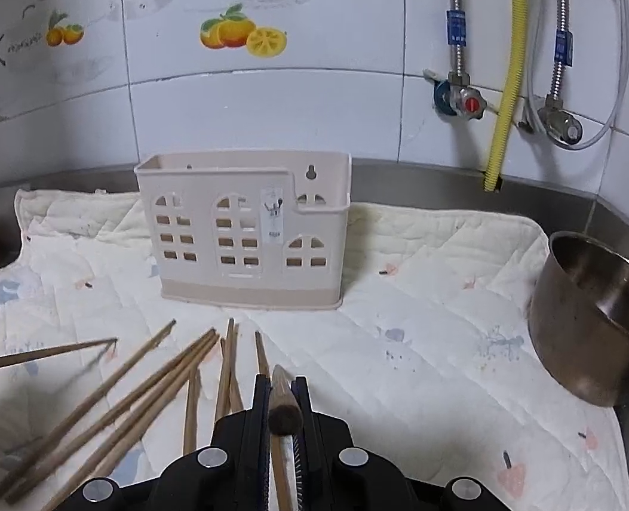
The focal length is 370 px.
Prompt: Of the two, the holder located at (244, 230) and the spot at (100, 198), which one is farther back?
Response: the spot at (100, 198)

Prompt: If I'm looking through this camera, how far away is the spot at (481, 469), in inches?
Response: 8.2 in

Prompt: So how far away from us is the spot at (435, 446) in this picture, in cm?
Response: 22.8 cm

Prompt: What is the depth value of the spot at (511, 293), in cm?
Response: 39.7 cm

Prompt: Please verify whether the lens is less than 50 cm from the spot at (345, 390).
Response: yes

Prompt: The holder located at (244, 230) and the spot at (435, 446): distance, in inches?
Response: 9.3 in

